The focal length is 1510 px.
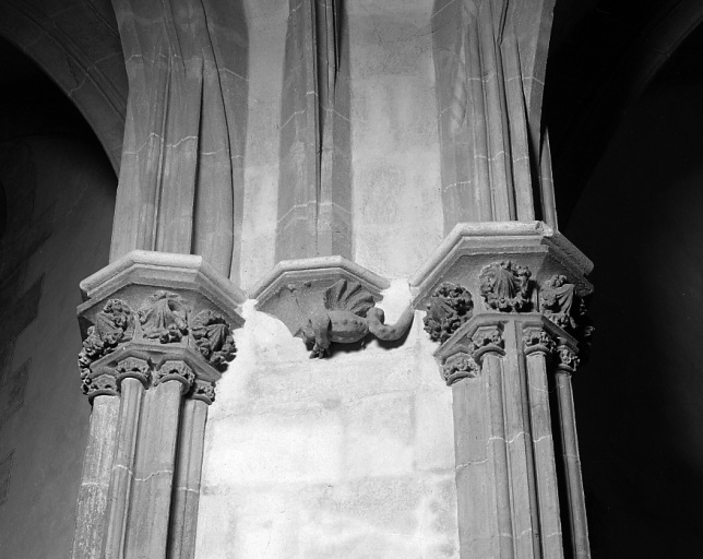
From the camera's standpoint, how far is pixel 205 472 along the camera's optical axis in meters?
6.10

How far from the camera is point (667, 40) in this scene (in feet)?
27.6

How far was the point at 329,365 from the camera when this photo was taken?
634 centimetres

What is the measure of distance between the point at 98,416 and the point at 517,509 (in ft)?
5.81

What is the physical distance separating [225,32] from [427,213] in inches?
56.5

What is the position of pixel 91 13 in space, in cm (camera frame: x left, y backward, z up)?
(139, -810, 142)

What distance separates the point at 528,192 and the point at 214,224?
1403mm

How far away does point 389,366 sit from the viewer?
629cm

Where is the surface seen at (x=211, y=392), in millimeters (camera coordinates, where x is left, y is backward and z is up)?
(581, -6277, -468)

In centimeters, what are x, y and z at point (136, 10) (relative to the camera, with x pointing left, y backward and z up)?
(103, -729, 129)

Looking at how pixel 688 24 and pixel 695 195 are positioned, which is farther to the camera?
pixel 695 195

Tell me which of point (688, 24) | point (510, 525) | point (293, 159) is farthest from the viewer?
point (688, 24)

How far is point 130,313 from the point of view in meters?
6.32

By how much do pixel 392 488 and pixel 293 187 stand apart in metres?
1.53

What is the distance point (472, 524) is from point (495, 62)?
88.5 inches

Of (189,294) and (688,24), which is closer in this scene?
(189,294)

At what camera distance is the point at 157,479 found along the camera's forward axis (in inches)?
233

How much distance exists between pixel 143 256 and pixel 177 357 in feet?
1.56

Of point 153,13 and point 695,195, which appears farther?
point 695,195

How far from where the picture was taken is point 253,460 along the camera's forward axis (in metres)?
6.13

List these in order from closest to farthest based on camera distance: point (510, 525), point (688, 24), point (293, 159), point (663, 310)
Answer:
point (510, 525) → point (293, 159) → point (688, 24) → point (663, 310)

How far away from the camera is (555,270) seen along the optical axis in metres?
6.27

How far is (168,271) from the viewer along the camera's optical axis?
636 cm
